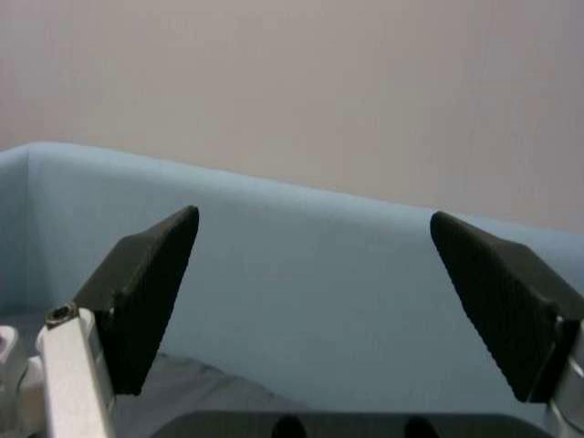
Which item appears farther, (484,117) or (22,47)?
(22,47)

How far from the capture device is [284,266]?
0.68 metres

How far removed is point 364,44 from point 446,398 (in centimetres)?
60.8

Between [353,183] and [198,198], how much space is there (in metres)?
0.37

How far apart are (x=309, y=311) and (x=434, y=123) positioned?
0.42 meters

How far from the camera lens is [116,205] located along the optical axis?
0.77 metres

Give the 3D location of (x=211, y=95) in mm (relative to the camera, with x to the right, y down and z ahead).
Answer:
(-204, -244, 770)

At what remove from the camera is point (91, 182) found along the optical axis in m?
0.78

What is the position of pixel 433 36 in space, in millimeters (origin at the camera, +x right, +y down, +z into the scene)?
(316, -301, 643)

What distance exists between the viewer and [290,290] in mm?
684

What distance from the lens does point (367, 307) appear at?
643 millimetres

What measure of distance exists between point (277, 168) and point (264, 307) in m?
0.26

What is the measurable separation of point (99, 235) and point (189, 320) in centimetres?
30.3

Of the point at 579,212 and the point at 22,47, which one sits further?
the point at 22,47

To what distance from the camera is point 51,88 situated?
0.89 meters

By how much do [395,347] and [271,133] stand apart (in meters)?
0.47

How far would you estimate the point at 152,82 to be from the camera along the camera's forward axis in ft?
2.64

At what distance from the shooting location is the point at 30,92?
35.76 inches

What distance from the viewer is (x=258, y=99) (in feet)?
2.43

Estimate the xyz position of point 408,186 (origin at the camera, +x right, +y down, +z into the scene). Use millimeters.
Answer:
(276, -59, 686)
